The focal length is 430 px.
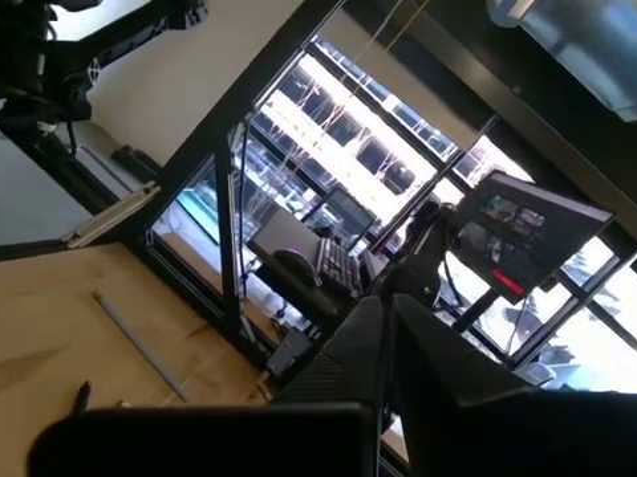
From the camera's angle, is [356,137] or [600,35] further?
[356,137]

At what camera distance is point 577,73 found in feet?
8.686

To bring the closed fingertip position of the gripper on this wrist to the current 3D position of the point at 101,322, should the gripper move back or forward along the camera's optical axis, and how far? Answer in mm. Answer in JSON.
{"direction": "forward", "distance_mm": 407}

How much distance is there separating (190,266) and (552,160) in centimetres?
303.8

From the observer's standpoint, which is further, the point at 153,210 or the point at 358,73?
the point at 358,73

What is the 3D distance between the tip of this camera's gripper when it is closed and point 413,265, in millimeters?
466

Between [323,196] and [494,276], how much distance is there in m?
2.369

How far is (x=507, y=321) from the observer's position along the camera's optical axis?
3428 mm

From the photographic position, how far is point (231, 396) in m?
0.576

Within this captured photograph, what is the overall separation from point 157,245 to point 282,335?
0.271 meters

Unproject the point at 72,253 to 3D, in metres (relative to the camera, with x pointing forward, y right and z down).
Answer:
(0.583, -0.323, 0.020)

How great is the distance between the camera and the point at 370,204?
132.99 inches

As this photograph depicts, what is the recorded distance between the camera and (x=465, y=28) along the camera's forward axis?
2.985m

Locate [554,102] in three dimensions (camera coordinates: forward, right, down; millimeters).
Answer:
(2964, 1679, -968)

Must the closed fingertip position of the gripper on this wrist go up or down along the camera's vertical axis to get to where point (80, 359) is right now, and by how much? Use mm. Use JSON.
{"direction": "down", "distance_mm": 105}

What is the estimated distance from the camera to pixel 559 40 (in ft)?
8.343

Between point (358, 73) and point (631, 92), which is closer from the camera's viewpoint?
point (631, 92)

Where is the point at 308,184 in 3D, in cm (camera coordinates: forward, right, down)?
(342.2, -7.1, -42.4)

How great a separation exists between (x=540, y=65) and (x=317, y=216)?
195.8 centimetres

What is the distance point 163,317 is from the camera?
614 mm

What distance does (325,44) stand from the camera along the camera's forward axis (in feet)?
10.577

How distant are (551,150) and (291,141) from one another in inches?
76.11

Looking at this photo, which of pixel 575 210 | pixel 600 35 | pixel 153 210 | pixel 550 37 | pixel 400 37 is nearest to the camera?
pixel 153 210

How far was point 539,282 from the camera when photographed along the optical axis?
99.2 centimetres

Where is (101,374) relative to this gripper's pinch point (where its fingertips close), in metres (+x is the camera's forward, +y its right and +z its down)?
(0.345, -0.239, 0.121)

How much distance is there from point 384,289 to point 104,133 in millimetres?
3363

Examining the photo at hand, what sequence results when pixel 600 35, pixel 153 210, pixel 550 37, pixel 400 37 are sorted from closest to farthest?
pixel 153 210, pixel 600 35, pixel 550 37, pixel 400 37
